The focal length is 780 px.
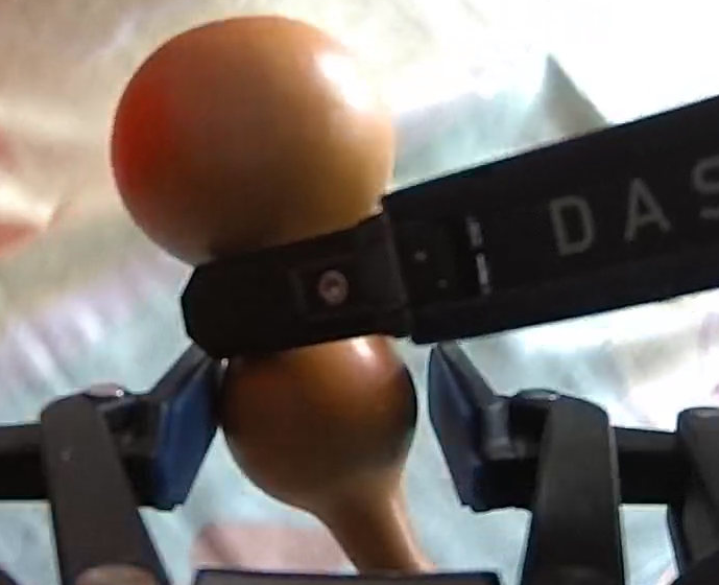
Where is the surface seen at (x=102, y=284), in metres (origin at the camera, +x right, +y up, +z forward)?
(-0.072, 0.001, 0.211)

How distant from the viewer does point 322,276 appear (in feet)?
0.385

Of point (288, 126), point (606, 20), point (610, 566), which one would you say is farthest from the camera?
point (606, 20)

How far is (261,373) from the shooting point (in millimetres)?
137

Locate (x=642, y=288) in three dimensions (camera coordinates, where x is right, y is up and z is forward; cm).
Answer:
(2.8, 0.0, 7.4)

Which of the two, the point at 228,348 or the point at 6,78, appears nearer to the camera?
the point at 228,348

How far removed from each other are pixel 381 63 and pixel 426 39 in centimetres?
2.4

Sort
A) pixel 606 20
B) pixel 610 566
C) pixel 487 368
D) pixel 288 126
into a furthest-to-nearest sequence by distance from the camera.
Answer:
pixel 606 20
pixel 487 368
pixel 288 126
pixel 610 566

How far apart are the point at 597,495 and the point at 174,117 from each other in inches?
3.55

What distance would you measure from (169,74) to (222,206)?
0.025m

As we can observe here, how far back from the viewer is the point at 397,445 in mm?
142

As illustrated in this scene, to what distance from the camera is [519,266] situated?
0.265 feet

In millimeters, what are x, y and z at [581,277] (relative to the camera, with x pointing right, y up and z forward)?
(23, 1, 77)

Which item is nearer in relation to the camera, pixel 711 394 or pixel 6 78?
pixel 6 78

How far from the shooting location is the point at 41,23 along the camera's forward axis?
233 millimetres

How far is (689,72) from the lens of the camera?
32.4 cm

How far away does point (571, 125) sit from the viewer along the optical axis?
0.283 m

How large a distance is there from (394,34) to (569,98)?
0.072 m

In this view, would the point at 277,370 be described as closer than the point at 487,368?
Yes

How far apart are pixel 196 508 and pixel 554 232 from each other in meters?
0.150

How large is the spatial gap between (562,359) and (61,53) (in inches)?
7.59

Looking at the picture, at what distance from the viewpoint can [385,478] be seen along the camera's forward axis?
0.143 metres

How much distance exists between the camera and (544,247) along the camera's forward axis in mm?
79
